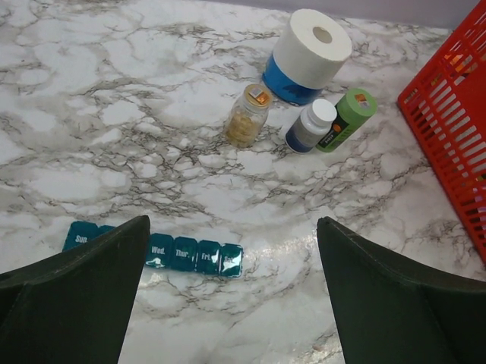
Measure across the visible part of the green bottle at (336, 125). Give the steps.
Physical size ~ 11.2 cm
Edges: (316, 146), (369, 94)
Apparent size = sqrt((369 - 316)**2 + (146 - 94)**2) = 74 px
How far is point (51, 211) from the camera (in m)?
0.351
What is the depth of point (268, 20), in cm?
59.5
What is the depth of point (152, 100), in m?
0.448
